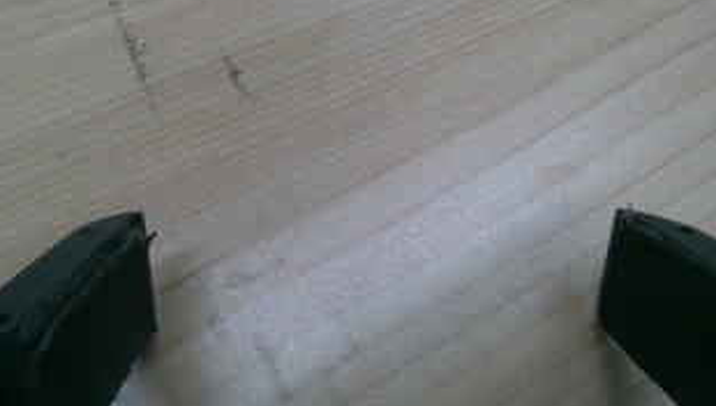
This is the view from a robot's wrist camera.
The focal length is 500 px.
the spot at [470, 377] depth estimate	9.8 centimetres.
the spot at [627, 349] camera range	9.2 centimetres.
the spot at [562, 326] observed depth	10.3 centimetres.
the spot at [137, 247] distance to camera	7.8 centimetres.
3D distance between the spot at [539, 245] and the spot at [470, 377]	3.2 centimetres.
